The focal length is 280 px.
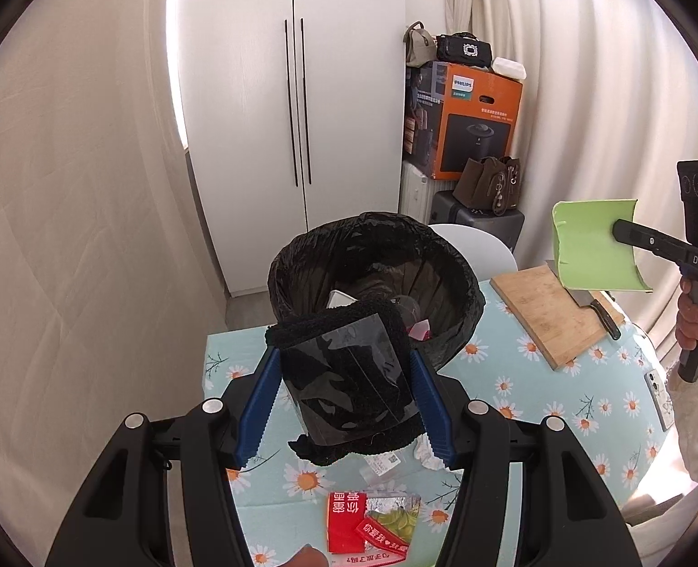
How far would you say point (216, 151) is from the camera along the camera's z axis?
40.64 inches

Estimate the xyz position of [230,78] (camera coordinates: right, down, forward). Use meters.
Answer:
(-0.478, -0.834, 0.838)

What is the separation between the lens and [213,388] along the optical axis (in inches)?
15.29

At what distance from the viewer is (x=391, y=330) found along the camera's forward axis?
115 mm

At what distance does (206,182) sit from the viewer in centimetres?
110.6

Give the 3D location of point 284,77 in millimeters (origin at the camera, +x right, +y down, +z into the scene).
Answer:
(-262, -846, 904)

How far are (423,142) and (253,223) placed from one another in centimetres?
89.8

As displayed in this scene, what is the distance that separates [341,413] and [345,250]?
1.112ft

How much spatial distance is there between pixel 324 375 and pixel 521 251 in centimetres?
139.7

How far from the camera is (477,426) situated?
67 mm

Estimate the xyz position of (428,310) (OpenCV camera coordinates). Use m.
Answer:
(0.124, 0.042, 0.423)

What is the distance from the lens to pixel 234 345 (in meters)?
0.457

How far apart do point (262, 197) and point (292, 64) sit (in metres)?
0.638

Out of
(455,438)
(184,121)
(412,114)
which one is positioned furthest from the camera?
(412,114)

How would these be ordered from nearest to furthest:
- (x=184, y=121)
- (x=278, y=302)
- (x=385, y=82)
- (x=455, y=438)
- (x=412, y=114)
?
(x=455, y=438) → (x=278, y=302) → (x=184, y=121) → (x=385, y=82) → (x=412, y=114)

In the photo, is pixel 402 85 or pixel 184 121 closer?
pixel 184 121

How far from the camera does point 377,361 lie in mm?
112

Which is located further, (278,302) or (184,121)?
(184,121)

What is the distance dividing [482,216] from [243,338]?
0.993m

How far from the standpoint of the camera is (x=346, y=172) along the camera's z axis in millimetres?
1274

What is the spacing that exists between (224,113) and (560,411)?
141.4 centimetres

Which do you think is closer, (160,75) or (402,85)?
(160,75)

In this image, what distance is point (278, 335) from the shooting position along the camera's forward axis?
4.77 inches
